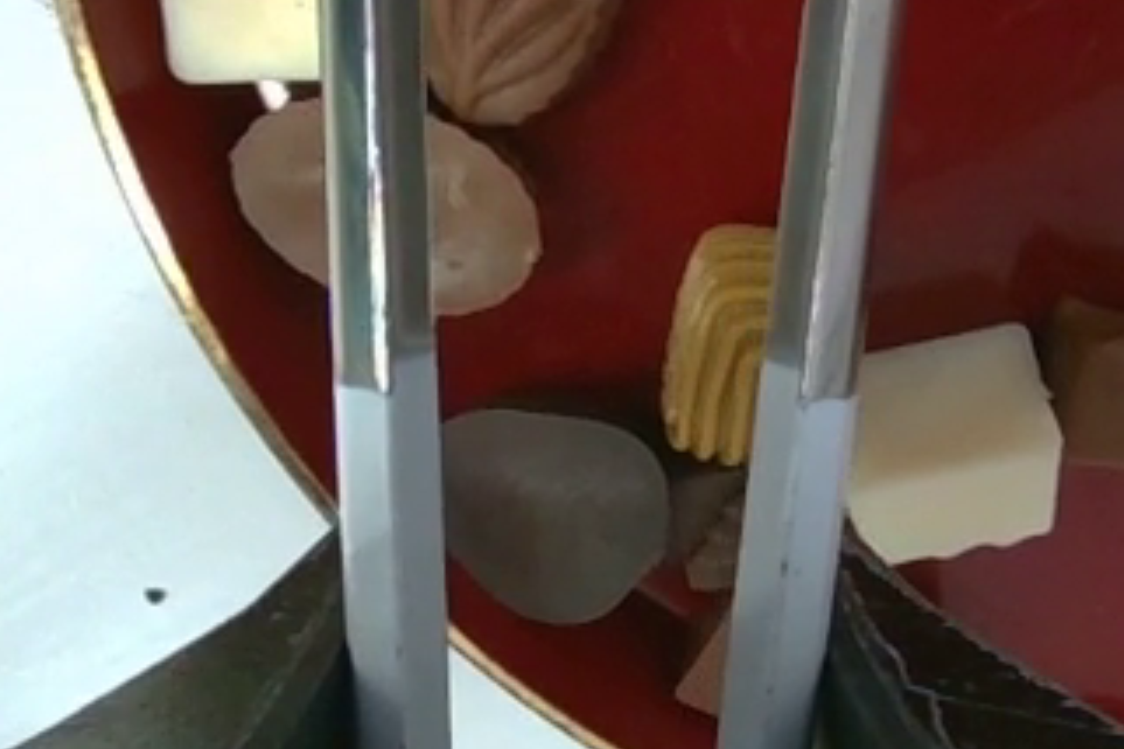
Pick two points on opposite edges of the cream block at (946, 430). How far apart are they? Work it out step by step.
Real size: about 2.6 cm
Edge pixels: (929, 344), (970, 546)
Size in the image = sqrt((970 - 929)^2 + (546 - 344)^2) = 206 px
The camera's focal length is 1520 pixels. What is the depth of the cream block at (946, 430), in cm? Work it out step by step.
Distance = focal length * real size / size in the image = 1520 * 2.6 / 206 = 19.2 cm
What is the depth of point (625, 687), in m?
0.21
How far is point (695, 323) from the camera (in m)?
0.18
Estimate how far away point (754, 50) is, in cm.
18.3
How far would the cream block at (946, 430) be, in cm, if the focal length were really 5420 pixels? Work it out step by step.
Distance = focal length * real size / size in the image = 5420 * 2.6 / 206 = 68.4 cm
